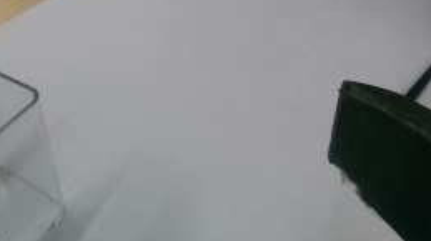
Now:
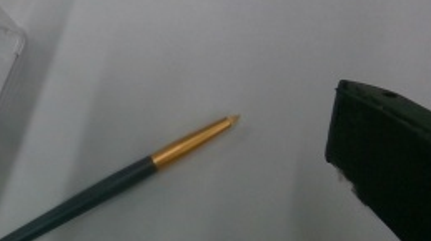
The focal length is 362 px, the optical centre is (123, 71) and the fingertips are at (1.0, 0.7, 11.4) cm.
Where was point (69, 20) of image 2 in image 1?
[105, 205]
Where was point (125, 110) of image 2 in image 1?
out of view
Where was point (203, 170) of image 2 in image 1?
out of view
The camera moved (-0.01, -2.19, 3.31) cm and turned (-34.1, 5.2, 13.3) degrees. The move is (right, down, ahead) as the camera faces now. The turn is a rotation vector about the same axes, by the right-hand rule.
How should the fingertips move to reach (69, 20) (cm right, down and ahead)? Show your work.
Match in image 1: (105, 205)
Lens distortion: small
Corrected for the turn = (105, 205) rotated by (34.1, -5.2, -13.3) degrees = (78, -11)
Disparity in y = -11 - 20 = -31 px
Pixels from centre = -11 - 71 = -82 px
Depth = (focal length * move down - pixels from centre * move ahead) / disparity = (362 * (-2.19) - (-82) * 3.31) / (-31) = (-792.78 - (-271.42)) / (-31) = -521.36 / (-31) = 16.8 cm
Right of the camera = (x - centre x) * depth / focal length = (69 - 123) * 16.8 / 362 = -2.5 cm
Down from the camera = (y - centre y) * depth / focal length = (20 - 71) * 16.8 / 362 = -2.4 cm
From the fingertips = (right, down, depth) - fingertips = (-2.5, -2.4, 16.8) - (1.0, 0.7, 11.4) = (-3.5, -3.1, 5.4) cm
Between the fingers? no
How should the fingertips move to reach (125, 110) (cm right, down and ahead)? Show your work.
Match in image 1: out of view, so can't triangulate
Depth by eye: about 15.9 cm
Right of the camera = (x - centre x) * depth / focal length = (125 - 123) * 15.9 / 362 = 0.1 cm
Down from the camera = (y - centre y) * depth / focal length = (110 - 71) * 15.9 / 362 = 1.7 cm
From the fingertips = (right, down, depth) - fingertips = (0.1, 1.7, 15.9) - (1.0, 0.7, 11.4) = (-0.9, 1.0, 4.5) cm
Between the fingers? no
